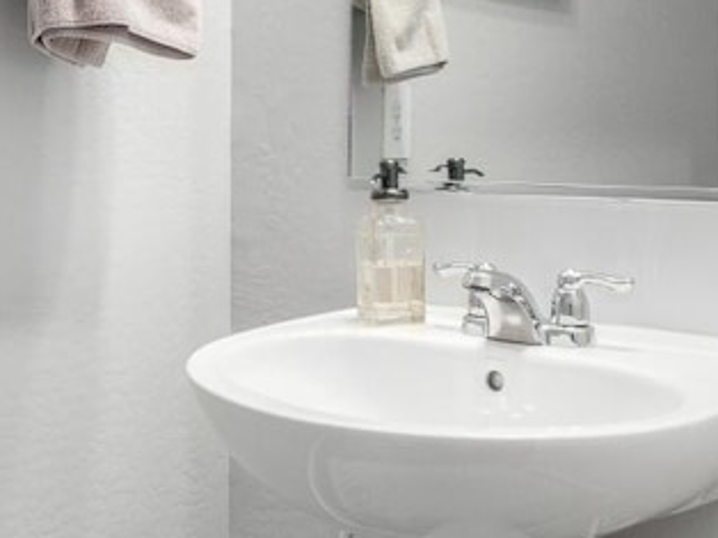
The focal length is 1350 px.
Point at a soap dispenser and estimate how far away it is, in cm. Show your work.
Location: (392, 255)
Endpoints: (387, 159), (392, 323)
Size in the image = √((392 − 387)² + (323 − 159)²) = 164 px
Actual size ≈ 17.9 cm
Distance = focal length × actual size / size in the image = 1350 × 17.9 / 164 = 147.3 cm
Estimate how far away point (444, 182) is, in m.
1.501
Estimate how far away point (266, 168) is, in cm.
167.2
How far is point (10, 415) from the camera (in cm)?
143.5
